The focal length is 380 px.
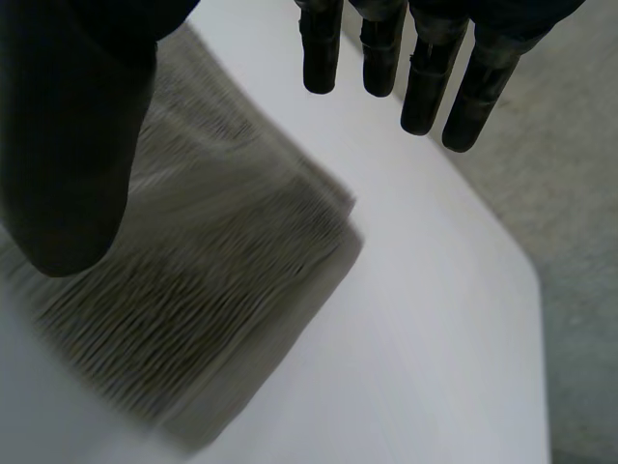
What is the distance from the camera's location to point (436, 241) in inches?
15.80

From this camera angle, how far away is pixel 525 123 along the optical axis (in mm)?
525

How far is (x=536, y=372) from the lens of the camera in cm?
40.2

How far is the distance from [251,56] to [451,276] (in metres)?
0.29

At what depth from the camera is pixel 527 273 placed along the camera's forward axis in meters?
0.55

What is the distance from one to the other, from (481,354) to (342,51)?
0.43 m

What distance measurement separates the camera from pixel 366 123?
1.506ft

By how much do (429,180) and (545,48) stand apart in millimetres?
224

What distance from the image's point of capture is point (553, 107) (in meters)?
0.50

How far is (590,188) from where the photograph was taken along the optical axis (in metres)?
0.52

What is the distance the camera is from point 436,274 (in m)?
0.36

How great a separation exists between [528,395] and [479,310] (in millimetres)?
90

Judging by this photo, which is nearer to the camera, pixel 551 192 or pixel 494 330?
pixel 494 330

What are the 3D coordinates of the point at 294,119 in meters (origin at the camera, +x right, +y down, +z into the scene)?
(-0.010, -0.102, 0.357)

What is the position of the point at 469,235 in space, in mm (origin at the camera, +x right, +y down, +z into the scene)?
(207, 8, 479)

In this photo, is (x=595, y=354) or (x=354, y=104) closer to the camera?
(x=354, y=104)

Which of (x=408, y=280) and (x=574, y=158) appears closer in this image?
(x=408, y=280)
